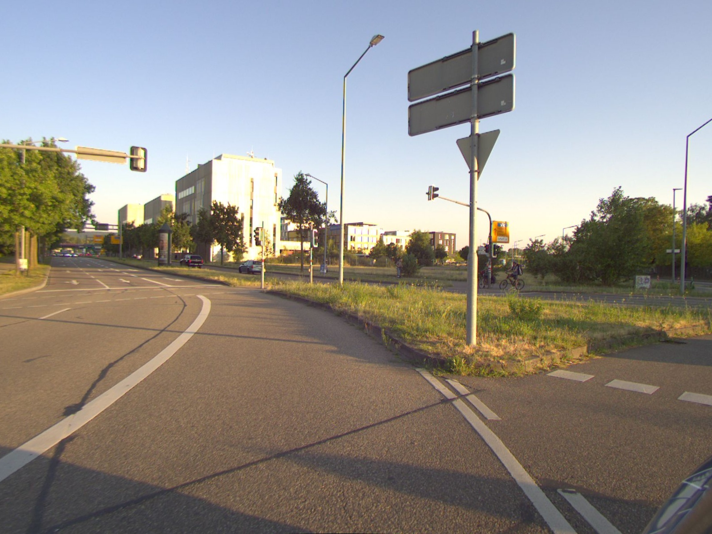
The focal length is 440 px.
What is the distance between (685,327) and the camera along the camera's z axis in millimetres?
10470

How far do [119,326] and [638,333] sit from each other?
11.2m

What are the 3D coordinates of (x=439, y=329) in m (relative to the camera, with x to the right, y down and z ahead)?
(1.52, 1.11, 8.16)

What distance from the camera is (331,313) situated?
41.4 feet

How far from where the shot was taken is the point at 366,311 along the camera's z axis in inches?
446

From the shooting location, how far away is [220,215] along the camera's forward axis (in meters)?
73.7

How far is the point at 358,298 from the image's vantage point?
13.1 meters

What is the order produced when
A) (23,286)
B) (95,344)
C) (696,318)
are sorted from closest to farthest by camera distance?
(95,344)
(696,318)
(23,286)

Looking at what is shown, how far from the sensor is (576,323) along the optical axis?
9208mm

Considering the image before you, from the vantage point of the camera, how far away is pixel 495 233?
31082mm

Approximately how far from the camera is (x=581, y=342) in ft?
25.3

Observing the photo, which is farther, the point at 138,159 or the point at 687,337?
the point at 138,159

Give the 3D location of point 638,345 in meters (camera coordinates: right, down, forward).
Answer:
(5.31, 1.42, 8.52)

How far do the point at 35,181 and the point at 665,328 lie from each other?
32.9 m

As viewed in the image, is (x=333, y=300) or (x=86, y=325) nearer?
(x=86, y=325)

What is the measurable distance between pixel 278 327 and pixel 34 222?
27.8 metres

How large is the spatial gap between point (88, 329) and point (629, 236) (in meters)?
37.2

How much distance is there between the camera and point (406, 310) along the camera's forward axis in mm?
10801

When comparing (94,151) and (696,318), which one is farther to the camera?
(94,151)

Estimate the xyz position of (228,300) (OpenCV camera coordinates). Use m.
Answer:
(-4.78, 1.19, 16.41)

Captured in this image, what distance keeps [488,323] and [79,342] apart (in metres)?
8.02

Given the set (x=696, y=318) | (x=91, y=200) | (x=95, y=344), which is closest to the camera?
(x=95, y=344)

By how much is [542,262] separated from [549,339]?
1270 inches
